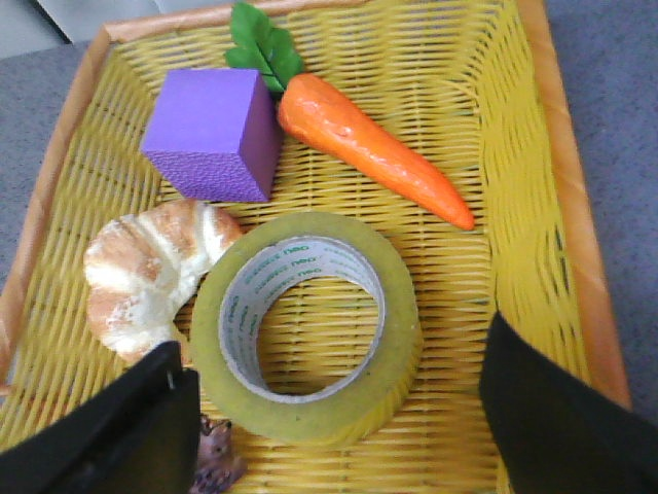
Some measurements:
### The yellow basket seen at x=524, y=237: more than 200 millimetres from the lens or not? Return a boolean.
true

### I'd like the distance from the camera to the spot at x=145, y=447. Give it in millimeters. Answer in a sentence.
The spot at x=145, y=447 sits about 90 millimetres away.

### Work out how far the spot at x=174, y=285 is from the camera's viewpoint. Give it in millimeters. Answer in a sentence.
I'd estimate 293 millimetres.

